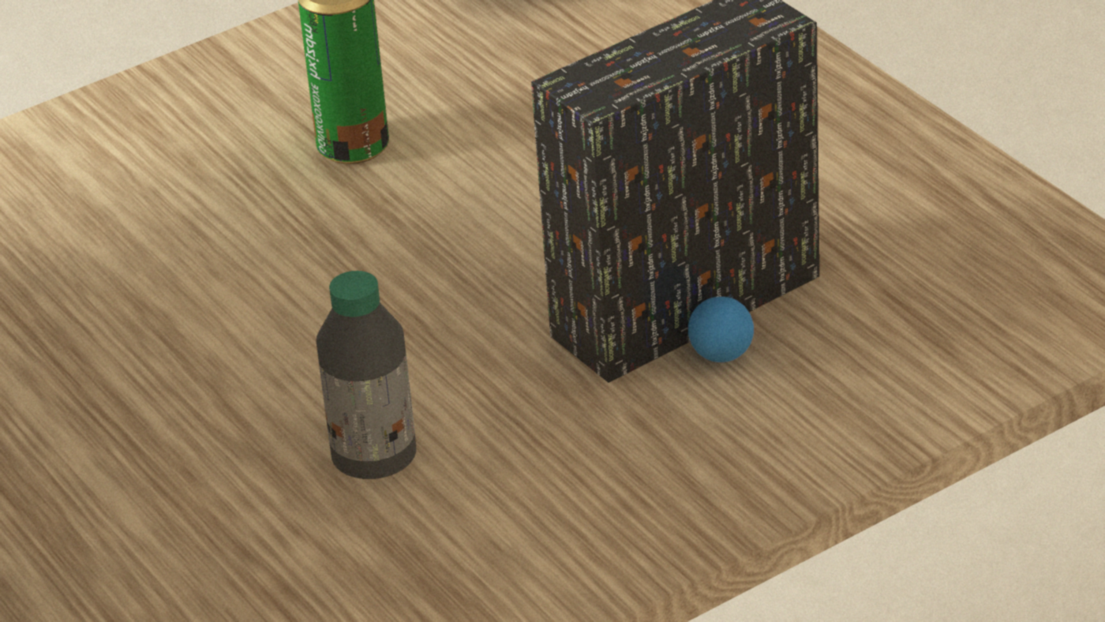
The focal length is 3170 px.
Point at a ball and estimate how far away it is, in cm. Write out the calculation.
Pixel: (721, 329)
Edges: (688, 329), (753, 329)
Size in the image = 753 - 688 = 65 px
Actual size ≈ 4.2 cm
Distance = focal length · actual size / size in the image = 3170 · 4.2 / 65 = 204.8 cm
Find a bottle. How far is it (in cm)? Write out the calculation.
Pixel: (365, 381)
Edges: (321, 379), (407, 369)
Size in the image = √((407 - 321)² + (379 - 369)²) = 87 px
Actual size ≈ 5.4 cm
Distance = focal length · actual size / size in the image = 3170 · 5.4 / 87 = 196.8 cm
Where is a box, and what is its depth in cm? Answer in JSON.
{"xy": [677, 177], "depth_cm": 200.6}
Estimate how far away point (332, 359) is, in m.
1.947
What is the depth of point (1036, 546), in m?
2.998
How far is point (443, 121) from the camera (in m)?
2.316
